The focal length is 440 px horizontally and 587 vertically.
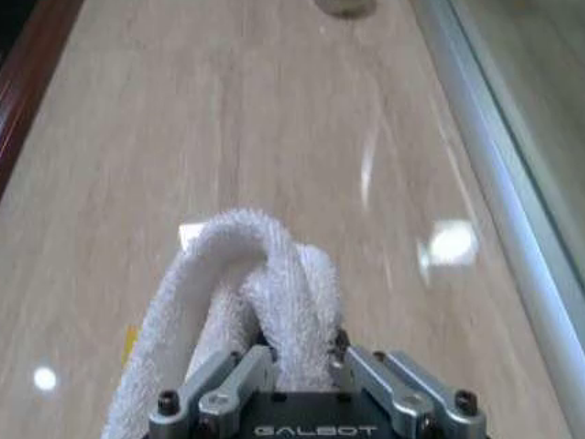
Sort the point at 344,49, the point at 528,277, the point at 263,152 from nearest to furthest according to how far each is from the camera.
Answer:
the point at 528,277 < the point at 263,152 < the point at 344,49

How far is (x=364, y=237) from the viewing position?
15.34 inches

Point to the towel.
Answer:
[247, 270]

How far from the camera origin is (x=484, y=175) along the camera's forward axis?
43.0 centimetres

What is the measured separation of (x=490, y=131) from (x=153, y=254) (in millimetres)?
335

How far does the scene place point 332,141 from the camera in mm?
479

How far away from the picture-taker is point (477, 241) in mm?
382

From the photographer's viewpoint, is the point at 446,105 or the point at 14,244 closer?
the point at 14,244

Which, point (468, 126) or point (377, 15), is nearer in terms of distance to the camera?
point (468, 126)

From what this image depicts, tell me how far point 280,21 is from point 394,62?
0.172 metres

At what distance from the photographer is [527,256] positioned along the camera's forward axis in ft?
1.183

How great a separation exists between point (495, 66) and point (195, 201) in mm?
350

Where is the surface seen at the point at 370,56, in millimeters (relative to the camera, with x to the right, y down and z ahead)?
(102, -162, 582)

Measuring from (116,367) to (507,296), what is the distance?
300mm

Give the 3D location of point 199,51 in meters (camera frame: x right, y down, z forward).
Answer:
(-0.125, -0.169, 0.582)

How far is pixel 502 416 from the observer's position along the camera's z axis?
0.973 feet

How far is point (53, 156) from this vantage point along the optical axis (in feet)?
1.533

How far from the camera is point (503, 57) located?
50.3 cm
